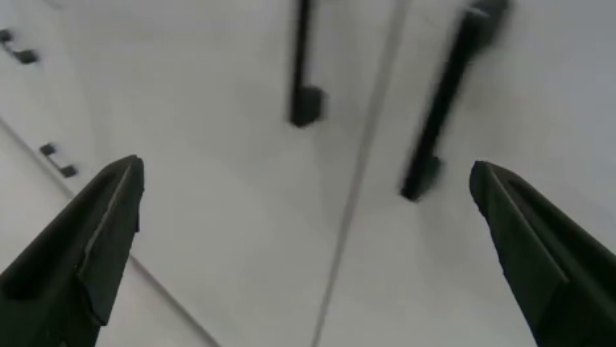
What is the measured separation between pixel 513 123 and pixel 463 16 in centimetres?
5.5

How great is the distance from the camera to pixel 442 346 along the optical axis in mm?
295

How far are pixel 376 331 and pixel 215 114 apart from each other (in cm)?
21.3

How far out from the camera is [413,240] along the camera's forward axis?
0.268 metres

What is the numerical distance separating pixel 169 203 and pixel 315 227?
0.244m

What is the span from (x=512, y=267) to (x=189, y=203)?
0.400 metres

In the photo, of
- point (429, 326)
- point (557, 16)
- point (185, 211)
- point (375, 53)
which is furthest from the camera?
point (185, 211)

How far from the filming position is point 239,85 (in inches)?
12.17

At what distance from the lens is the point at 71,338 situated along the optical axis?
0.077 metres

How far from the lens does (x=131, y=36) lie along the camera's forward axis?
1.243 ft

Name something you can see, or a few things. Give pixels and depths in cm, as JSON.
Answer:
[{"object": "door handles", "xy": [453, 91], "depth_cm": 18.4}]

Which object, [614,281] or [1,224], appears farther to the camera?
[1,224]

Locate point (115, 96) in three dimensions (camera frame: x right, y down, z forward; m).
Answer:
(-0.212, -0.084, 0.464)

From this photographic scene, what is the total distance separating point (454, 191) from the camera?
0.762 feet

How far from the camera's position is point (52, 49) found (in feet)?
1.745

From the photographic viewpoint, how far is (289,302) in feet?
1.353

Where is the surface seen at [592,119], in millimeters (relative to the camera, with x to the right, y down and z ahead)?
(109, -21, 175)

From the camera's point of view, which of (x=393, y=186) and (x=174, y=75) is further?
(x=174, y=75)
